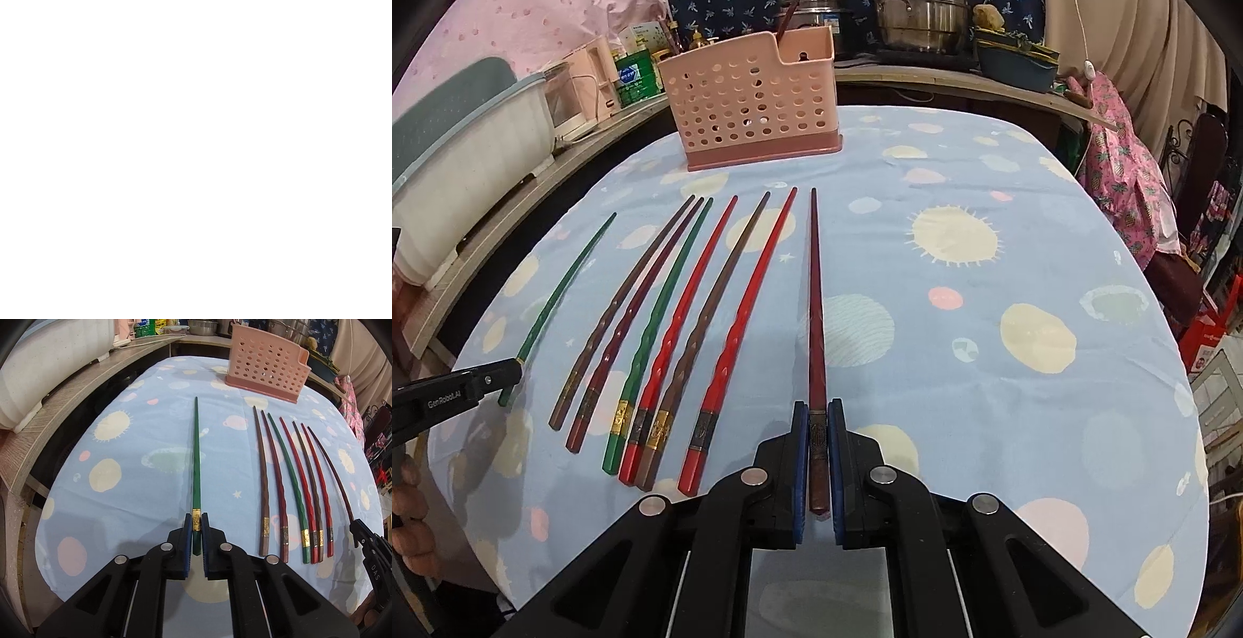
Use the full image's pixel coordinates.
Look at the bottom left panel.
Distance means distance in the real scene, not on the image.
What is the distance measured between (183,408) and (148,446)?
0.297 ft

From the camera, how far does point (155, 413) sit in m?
0.214

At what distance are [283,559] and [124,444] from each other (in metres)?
0.230

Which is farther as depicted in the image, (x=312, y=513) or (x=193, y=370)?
(x=193, y=370)

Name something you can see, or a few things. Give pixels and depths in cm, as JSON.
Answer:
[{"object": "pink basket", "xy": [267, 366], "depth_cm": 21.7}]

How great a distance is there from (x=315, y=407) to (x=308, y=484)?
0.953ft

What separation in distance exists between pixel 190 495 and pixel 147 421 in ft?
0.428

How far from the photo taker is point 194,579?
4.41 inches

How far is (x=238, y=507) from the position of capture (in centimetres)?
14.8

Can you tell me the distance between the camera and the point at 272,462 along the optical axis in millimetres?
178

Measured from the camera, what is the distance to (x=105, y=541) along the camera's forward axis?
121 mm

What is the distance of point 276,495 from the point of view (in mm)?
155

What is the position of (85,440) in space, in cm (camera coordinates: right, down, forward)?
(-17.6, -5.9, 18.5)

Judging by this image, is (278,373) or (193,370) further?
(193,370)

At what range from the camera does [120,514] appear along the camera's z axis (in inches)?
5.40

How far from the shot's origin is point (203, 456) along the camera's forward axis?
177mm

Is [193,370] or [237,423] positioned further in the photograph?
[193,370]

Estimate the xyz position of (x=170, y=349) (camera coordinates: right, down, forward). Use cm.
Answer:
(-12.4, -61.3, 51.5)
